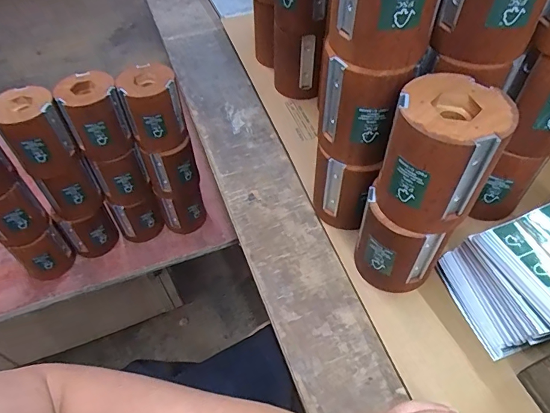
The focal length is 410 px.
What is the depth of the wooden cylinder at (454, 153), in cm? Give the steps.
Edge pixels: (471, 78), (408, 230)
True size ≈ 12.9 cm
Size in the image = √((471 - 408)² + (230 - 78)²) = 165 px
Distance = focal length × true size / size in the image = 410 × 12.9 / 165 = 32.1 cm
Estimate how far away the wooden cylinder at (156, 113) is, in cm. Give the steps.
Edge pixels: (139, 65), (165, 151)
True size ≈ 13.1 cm
Size in the image = √((165 - 139)² + (151 - 65)²) = 90 px
Distance = focal length × true size / size in the image = 410 × 13.1 / 90 = 59.7 cm
